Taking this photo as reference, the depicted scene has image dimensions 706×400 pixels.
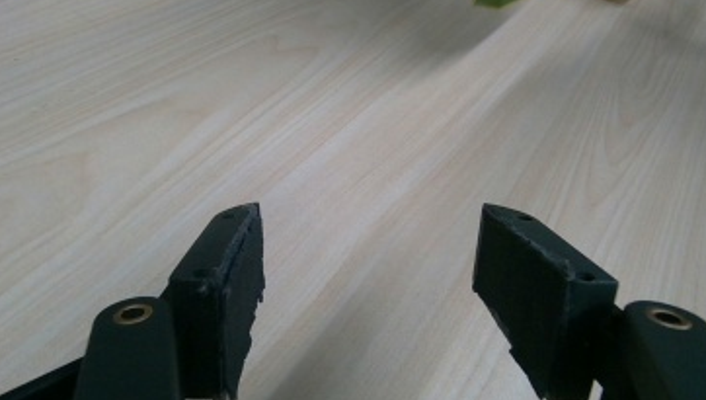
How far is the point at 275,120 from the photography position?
0.202 m

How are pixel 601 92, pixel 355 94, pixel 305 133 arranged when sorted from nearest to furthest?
1. pixel 305 133
2. pixel 355 94
3. pixel 601 92

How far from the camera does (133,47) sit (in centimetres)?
20.8

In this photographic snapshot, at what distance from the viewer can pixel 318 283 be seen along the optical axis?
15.9 centimetres

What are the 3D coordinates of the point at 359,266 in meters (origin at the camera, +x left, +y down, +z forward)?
(-0.002, 0.026, 0.167)

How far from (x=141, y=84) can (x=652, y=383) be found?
21.2 centimetres

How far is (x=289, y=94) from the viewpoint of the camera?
214mm

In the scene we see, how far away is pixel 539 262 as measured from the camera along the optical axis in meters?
0.080

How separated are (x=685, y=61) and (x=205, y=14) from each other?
353 mm

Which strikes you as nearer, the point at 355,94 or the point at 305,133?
the point at 305,133

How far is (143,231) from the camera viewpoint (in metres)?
0.154

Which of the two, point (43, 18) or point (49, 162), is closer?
point (49, 162)

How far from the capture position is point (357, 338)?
0.150 metres

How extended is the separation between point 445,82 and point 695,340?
20.7 centimetres

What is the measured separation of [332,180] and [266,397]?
9.3 cm

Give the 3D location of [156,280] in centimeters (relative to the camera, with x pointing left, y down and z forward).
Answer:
(6.9, 2.8, 14.5)

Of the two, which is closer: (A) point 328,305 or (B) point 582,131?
(A) point 328,305

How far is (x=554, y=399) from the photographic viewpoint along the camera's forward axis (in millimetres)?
77

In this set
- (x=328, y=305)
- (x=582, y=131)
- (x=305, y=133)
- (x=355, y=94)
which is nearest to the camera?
(x=328, y=305)

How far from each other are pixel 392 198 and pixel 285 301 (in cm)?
6.9

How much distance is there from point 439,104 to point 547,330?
0.582 feet

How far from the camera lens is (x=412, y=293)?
0.542 ft

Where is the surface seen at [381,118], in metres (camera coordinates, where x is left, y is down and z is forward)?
(-0.014, -0.042, 0.220)
